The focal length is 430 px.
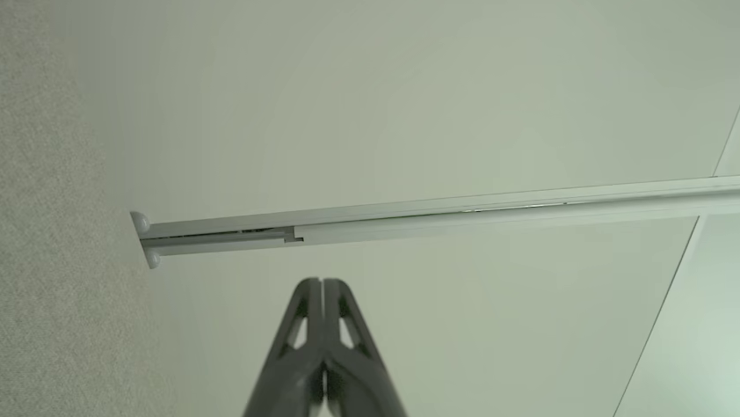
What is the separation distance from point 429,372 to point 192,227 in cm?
58.5

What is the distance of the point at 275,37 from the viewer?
0.672m

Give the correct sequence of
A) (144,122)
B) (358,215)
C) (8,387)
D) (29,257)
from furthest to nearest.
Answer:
(358,215) → (144,122) → (29,257) → (8,387)

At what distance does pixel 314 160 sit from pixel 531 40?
1.286 ft

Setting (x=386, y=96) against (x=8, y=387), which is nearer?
(x=8, y=387)

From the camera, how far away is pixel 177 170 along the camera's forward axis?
0.716m

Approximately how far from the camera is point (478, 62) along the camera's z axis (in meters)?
0.732

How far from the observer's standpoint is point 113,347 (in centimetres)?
27.7

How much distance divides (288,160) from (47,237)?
0.537 metres

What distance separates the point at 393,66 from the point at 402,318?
48.1 centimetres

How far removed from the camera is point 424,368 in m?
0.919

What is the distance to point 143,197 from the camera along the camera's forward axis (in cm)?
72.1

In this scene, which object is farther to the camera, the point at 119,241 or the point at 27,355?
the point at 119,241

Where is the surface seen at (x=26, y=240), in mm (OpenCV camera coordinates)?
(-182, 16, 208)

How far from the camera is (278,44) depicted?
0.677 meters

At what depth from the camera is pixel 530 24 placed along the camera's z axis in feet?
2.321

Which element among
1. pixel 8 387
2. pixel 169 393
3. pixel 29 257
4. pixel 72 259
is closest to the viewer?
pixel 8 387

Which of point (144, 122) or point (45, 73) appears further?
point (144, 122)

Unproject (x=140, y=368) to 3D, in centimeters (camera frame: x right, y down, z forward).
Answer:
(-18.4, 12.7, 31.4)

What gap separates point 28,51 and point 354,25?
51.4 centimetres

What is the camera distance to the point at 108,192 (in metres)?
0.316

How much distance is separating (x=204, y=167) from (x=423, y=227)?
40.5 centimetres

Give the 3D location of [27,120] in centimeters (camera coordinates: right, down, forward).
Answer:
(-19.3, -5.1, 22.8)
